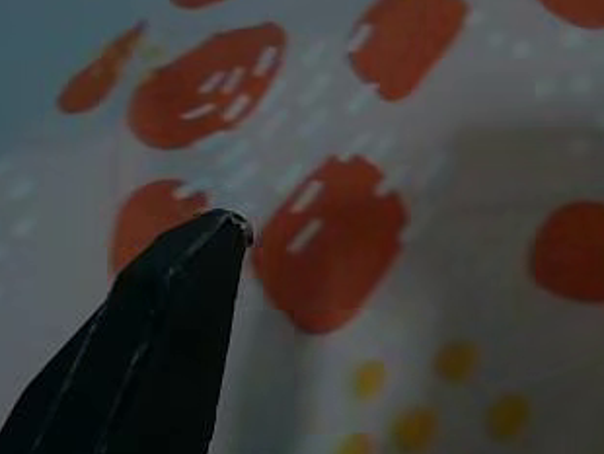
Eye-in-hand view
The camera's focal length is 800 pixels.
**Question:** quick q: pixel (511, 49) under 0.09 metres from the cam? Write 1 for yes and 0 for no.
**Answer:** 0

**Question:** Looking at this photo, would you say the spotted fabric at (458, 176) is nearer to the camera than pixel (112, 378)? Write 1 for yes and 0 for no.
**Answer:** 0

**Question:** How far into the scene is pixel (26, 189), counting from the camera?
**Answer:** 0.182 metres

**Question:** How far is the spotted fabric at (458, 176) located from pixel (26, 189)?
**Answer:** 0.098 metres

